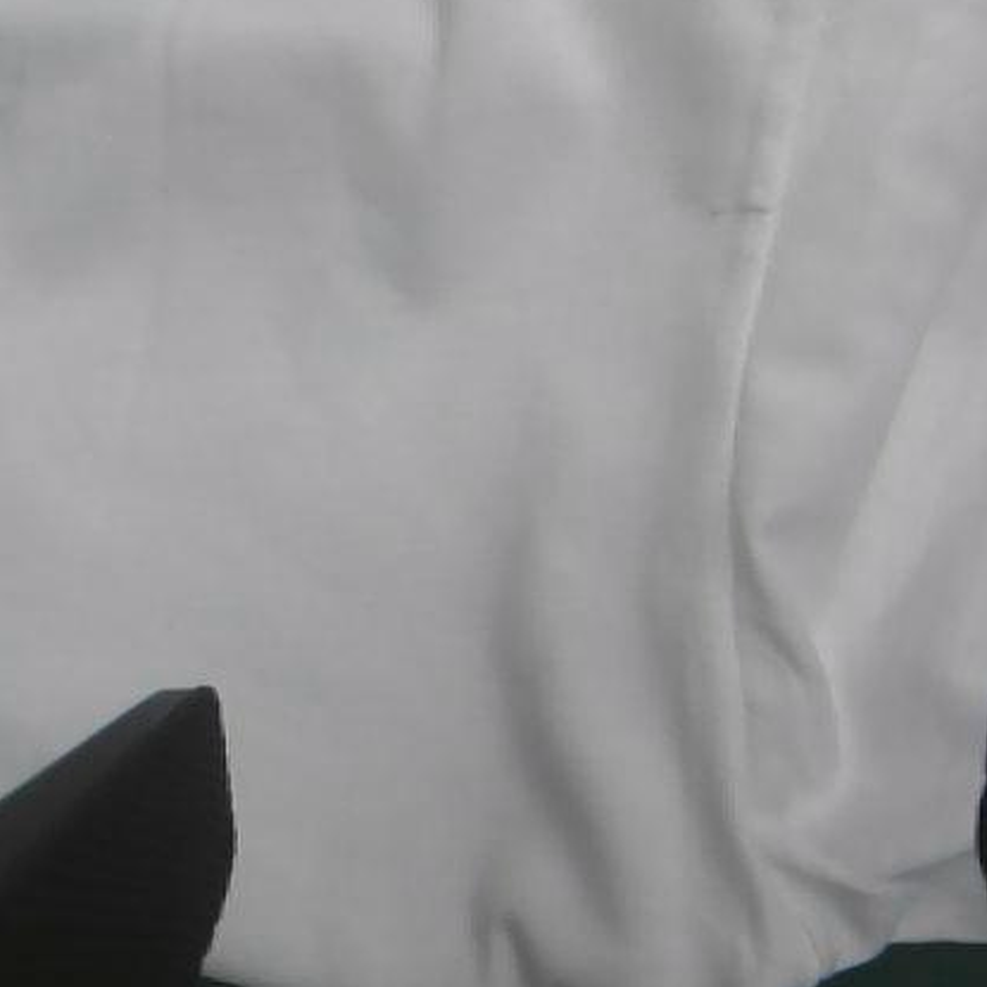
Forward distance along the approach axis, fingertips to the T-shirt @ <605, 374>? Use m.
0.103 meters in the pointing direction.
